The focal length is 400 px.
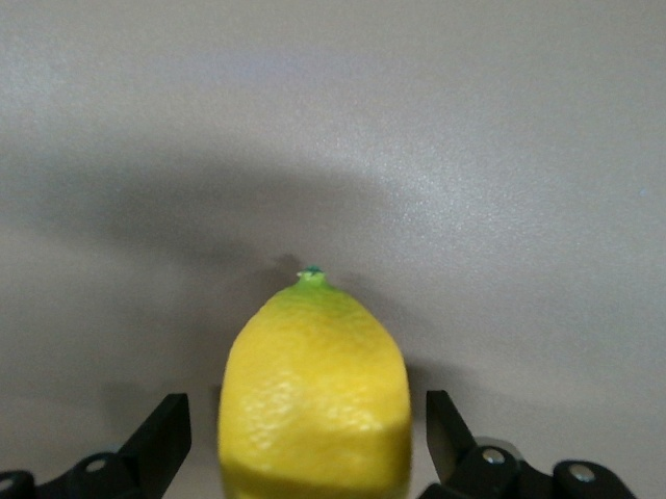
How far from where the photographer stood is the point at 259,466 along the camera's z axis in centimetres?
9.9

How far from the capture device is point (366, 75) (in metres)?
0.144

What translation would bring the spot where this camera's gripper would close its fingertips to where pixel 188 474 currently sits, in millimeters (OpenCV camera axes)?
(-47, 29, -6)

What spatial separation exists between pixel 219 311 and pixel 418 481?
105 mm

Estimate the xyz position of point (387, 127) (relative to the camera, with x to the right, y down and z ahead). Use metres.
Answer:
(0.019, -0.045, 0.146)

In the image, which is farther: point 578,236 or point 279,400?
point 578,236

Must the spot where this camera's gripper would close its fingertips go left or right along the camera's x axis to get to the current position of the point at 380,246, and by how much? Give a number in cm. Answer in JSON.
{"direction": "right", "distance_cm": 2.8}

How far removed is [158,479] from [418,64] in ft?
0.532

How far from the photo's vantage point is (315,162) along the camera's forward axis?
0.146 metres

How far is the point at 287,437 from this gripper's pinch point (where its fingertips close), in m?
0.066

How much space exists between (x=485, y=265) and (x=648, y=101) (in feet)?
0.279

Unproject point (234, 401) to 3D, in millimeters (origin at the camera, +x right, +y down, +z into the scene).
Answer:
(-27, 41, 108)

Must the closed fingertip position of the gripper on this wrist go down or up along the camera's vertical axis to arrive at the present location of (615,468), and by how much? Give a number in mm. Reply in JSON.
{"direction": "down", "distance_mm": 30}

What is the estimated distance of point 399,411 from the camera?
0.109 metres

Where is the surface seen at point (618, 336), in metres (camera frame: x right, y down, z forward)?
(0.112, 0.034, 0.158)

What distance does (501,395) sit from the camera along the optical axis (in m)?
0.159

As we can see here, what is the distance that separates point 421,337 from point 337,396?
6.3 cm

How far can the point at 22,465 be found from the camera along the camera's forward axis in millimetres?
155

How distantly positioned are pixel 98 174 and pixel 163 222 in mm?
29

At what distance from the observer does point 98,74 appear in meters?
0.140

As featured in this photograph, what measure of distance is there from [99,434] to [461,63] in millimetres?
195

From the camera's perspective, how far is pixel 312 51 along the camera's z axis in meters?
0.142

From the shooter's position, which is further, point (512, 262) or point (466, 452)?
point (512, 262)

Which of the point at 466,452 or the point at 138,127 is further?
the point at 138,127

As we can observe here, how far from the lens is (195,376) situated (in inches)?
6.05
